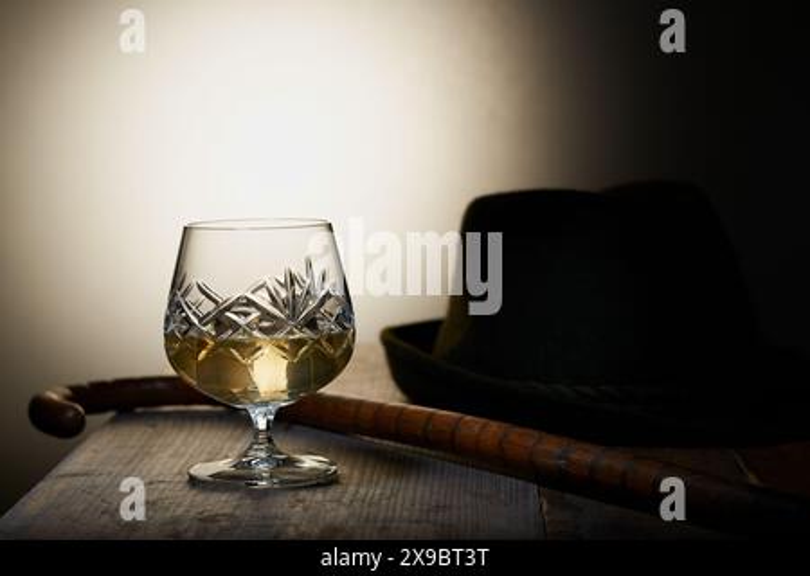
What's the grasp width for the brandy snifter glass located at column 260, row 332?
8.8cm
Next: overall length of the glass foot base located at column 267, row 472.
6.8cm
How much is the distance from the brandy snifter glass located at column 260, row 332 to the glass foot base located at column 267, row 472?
6.5cm
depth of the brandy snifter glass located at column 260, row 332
95.5cm
